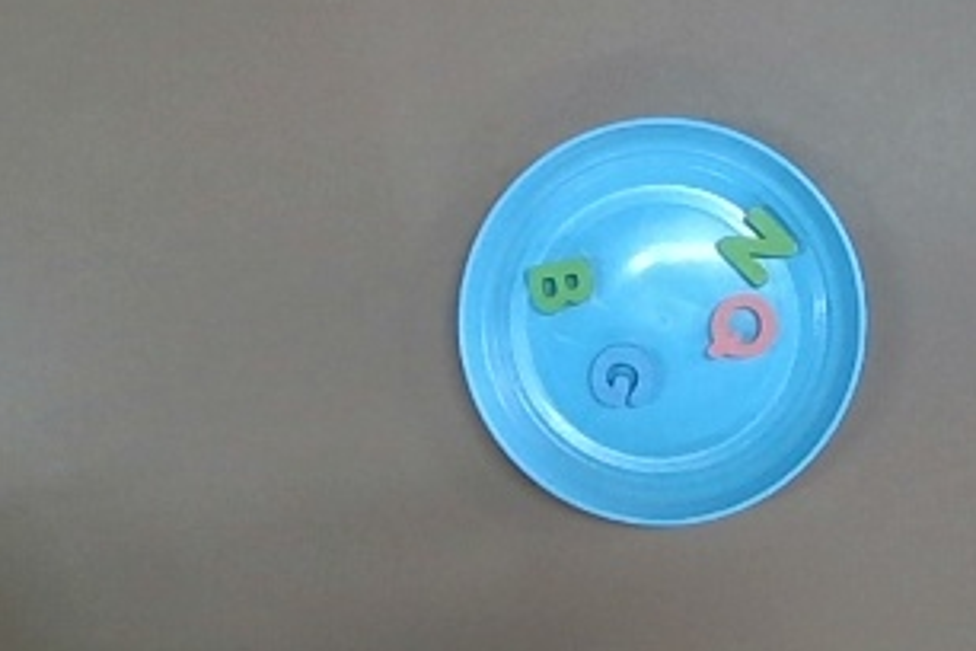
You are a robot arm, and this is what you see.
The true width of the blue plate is 7.9 inches.
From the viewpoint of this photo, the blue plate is 24.2 inches away.
